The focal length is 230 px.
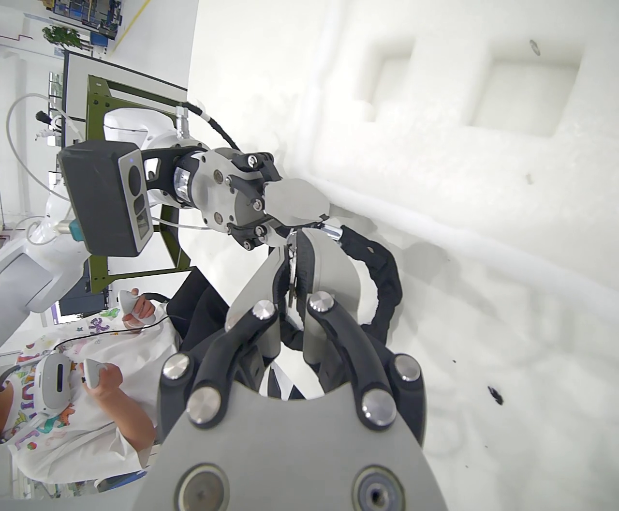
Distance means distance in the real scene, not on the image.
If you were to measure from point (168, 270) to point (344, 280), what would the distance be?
3.542 feet

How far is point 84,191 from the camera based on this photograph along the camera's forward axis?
0.408 feet

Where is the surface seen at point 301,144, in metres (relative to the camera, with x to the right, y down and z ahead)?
(0.002, -0.104, 0.227)

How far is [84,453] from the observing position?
1.810ft

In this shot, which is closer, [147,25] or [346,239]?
[346,239]

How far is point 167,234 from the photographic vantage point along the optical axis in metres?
1.18

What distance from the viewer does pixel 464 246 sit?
14.0 centimetres

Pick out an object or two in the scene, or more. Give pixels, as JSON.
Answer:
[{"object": "key", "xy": [292, 270]}]

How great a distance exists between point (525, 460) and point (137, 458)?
0.84m

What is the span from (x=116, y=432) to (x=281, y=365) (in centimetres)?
60.2

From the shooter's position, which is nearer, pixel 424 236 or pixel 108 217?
pixel 108 217

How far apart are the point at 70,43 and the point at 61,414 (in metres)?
6.56

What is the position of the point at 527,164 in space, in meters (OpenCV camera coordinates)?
(0.128, -0.048, 0.117)

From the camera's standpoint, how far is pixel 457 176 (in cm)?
14.3

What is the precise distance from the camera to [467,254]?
0.14m

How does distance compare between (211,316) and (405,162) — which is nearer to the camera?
(405,162)

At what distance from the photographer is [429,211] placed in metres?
0.15

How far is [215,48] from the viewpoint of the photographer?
0.40m
